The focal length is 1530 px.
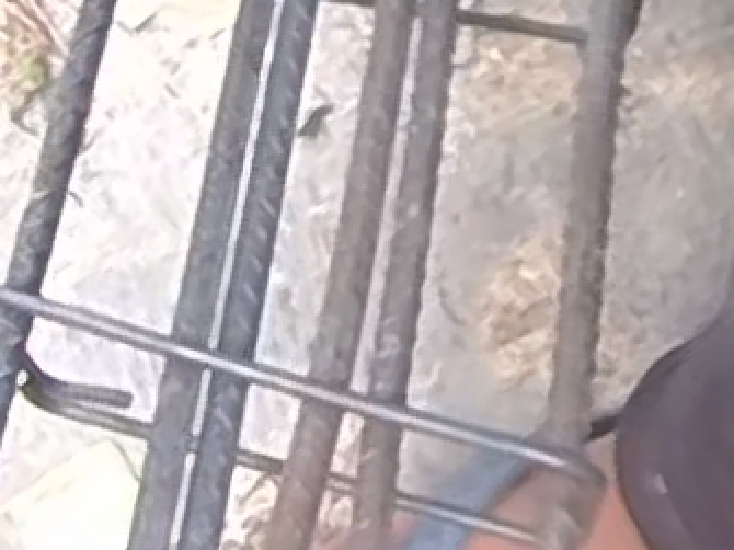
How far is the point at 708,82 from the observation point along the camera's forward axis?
1.970 feet

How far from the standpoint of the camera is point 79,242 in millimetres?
557

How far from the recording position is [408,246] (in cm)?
33.6

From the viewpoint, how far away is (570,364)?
32.3 cm

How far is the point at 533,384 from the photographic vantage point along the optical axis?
54.5cm

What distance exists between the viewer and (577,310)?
32.7 cm

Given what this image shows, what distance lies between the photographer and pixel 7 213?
568 mm

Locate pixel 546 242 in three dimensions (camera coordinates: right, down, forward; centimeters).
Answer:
(6.6, -1.2, 56.8)

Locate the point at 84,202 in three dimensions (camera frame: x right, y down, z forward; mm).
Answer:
(-105, -27, 562)

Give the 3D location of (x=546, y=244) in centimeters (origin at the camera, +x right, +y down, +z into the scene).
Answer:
(6.6, -1.1, 56.8)

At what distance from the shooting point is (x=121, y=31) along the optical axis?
1.949 ft

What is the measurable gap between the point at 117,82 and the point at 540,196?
16.8 centimetres

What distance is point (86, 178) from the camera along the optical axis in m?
0.566
